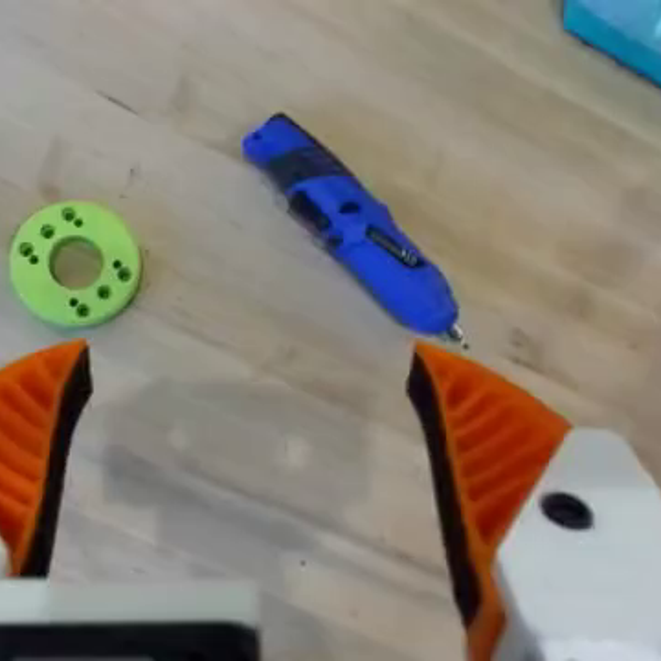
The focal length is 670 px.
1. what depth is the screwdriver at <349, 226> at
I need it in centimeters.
49.0 cm
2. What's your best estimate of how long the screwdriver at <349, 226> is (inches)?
9.5 in
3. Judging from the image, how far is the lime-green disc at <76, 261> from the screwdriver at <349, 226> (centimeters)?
20.2 cm
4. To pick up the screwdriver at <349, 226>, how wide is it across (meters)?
0.053 m
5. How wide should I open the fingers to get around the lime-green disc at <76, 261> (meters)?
0.091 m
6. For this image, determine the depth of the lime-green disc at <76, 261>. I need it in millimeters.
493 mm
